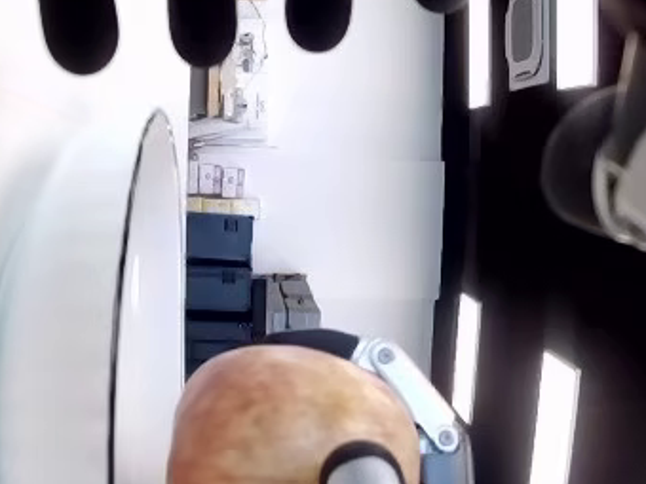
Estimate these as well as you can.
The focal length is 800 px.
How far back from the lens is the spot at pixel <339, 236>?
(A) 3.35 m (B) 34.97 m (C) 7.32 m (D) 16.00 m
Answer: (A)
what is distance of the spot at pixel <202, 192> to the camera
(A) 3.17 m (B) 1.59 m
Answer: (A)
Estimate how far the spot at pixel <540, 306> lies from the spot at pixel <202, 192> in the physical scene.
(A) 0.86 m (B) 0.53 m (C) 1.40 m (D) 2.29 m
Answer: (C)
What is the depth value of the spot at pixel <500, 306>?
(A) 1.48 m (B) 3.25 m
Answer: (B)
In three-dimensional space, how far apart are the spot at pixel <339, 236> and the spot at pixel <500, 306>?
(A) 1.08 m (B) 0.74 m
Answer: (B)
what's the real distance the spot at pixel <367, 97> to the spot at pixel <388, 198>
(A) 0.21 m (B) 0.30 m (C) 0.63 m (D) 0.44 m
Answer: (D)
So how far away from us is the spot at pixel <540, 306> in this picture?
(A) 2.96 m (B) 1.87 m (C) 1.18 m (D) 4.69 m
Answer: (A)
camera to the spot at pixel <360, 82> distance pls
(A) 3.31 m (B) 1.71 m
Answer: (A)
